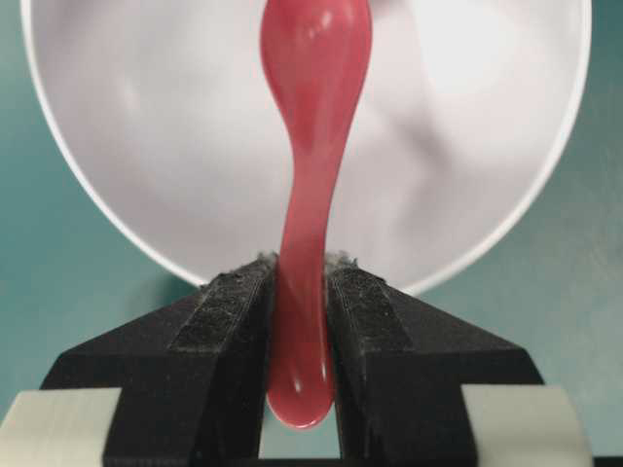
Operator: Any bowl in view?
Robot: Yes.
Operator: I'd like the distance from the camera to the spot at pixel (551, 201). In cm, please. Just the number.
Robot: 23.8
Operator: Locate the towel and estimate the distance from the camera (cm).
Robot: Towel not found.
